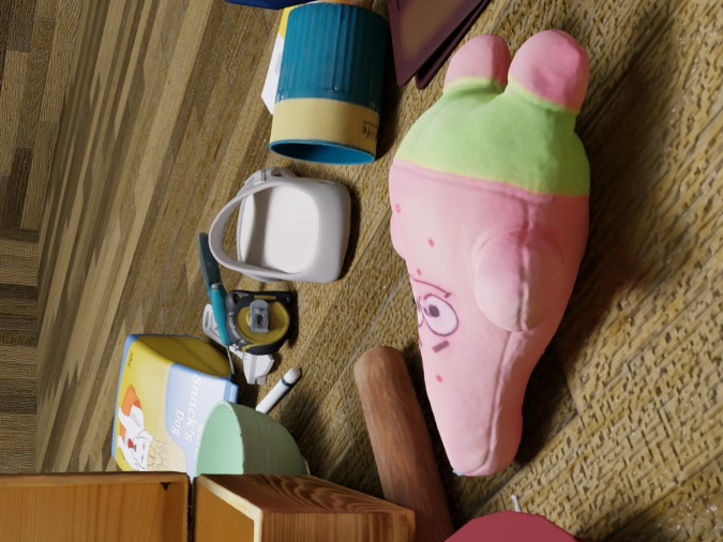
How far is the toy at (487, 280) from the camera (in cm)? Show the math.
Edges: (487, 33), (487, 475)
True size across the view ~ 23.2 cm
Size in pixels = 475 - 33 = 442 px
Focal length ~ 980 px
Depth = focal length * true size / size in pixels = 980 * 23.2 / 442 = 51.4 cm
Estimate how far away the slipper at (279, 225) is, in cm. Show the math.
Edges: (209, 227), (351, 226)
True size across the view ~ 12.9 cm
Size in pixels = sqrt((351 - 209)**2 + (227 - 226)**2) = 142 px
Depth = focal length * true size / size in pixels = 980 * 12.9 / 142 = 89.0 cm
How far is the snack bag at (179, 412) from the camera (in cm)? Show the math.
Edges: (174, 335), (174, 471)
True size across the view ~ 14.9 cm
Size in pixels = 471 - 335 = 136 px
Depth = focal length * true size / size in pixels = 980 * 14.9 / 136 = 107.4 cm
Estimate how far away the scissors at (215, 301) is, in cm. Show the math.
Edges: (203, 232), (230, 354)
True size across the view ~ 12.2 cm
Size in pixels = sqrt((230 - 203)**2 + (354 - 232)**2) = 125 px
Depth = focal length * true size / size in pixels = 980 * 12.2 / 125 = 95.6 cm
